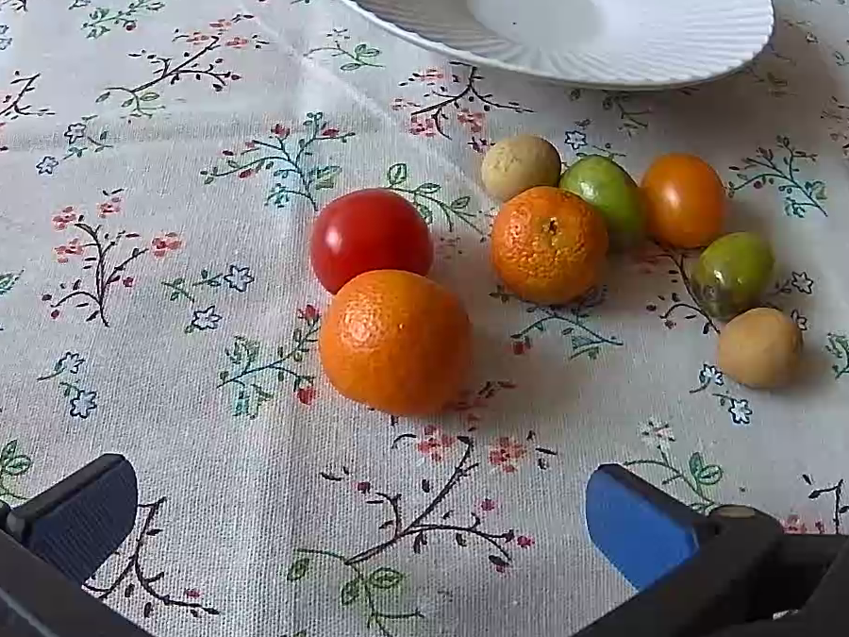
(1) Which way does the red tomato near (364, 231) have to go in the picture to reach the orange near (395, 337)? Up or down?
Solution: Down
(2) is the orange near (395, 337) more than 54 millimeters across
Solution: No
